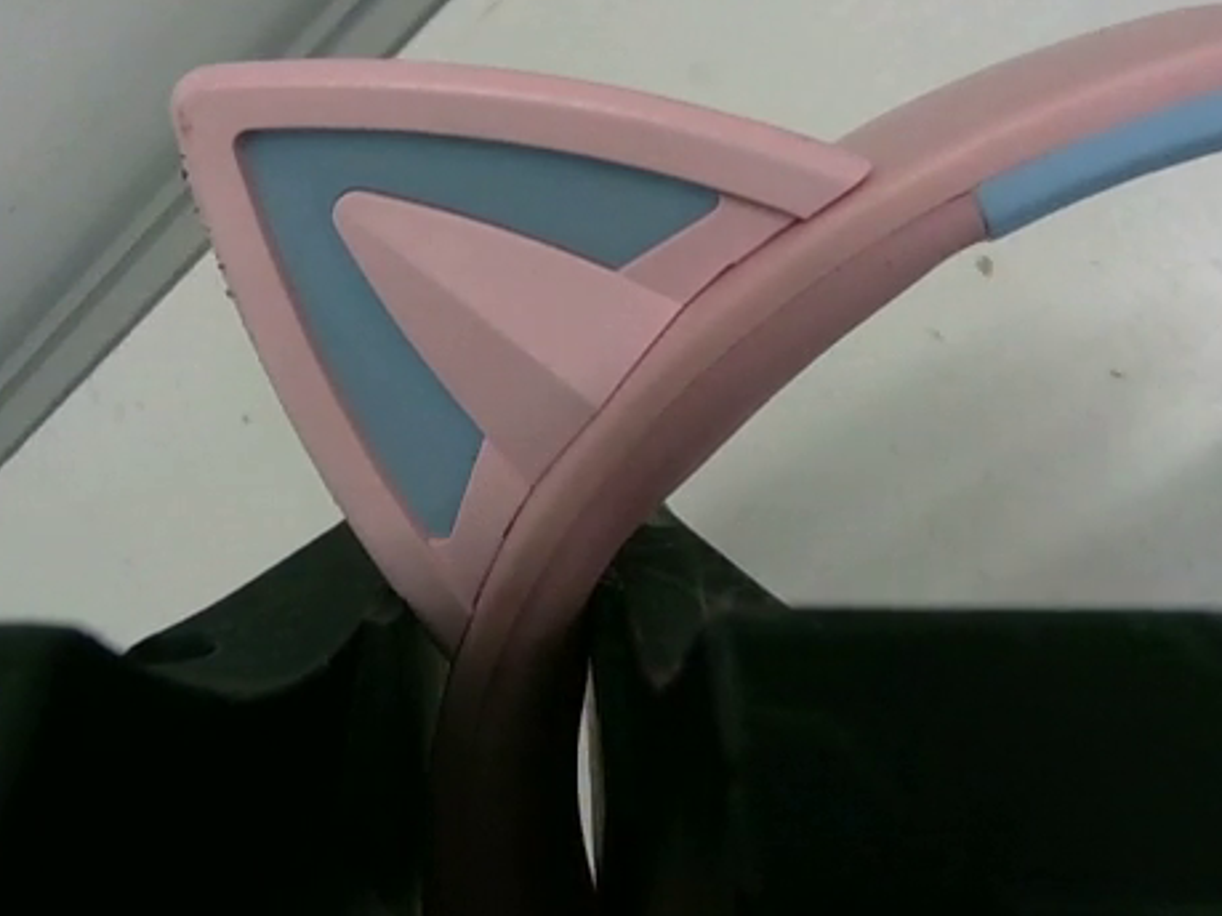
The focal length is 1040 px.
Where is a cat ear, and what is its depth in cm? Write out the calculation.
Position in the image: (459, 246)
Edge pixels: (269, 65), (625, 377)
Apparent size = √((625 - 269)² + (377 - 65)²) = 473 px
Actual size ≈ 3.6 cm
Distance = focal length · actual size / apparent size = 1040 · 3.6 / 473 = 7.9 cm
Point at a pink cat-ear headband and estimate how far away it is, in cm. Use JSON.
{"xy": [523, 291], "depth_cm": 8.0}
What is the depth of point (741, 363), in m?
0.078
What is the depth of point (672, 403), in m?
0.078
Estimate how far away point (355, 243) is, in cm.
8.1
